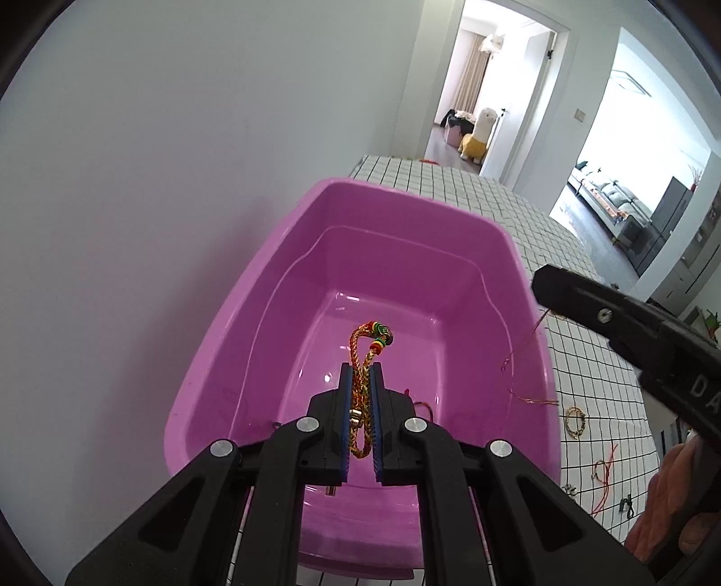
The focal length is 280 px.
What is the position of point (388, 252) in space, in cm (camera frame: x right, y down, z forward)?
(3.8, -6.7, 37.1)

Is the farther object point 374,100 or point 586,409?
point 374,100

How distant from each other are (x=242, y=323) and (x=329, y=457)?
0.139 meters

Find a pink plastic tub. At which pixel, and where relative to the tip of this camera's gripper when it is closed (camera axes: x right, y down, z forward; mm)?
(404,199), offset (54, -160, 187)

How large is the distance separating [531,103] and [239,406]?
2527 millimetres

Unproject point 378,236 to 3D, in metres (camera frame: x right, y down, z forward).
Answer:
(0.023, -0.086, 0.357)

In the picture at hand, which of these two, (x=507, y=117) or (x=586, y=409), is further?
(x=507, y=117)

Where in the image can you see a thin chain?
[534, 401]

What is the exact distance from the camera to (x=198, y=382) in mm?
137

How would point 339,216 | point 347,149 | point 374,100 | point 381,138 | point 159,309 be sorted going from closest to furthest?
point 159,309, point 339,216, point 347,149, point 374,100, point 381,138

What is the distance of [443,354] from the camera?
0.383 meters

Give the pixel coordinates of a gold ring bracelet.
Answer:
[576,422]

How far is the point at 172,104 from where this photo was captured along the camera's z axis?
4.30 inches

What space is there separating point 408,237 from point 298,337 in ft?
0.626

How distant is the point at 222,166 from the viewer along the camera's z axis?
0.195 m

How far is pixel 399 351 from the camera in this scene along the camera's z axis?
1.255ft

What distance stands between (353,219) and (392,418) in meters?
0.297

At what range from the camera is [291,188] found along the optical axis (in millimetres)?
360

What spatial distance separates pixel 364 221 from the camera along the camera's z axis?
34.5 cm

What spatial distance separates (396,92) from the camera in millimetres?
1141
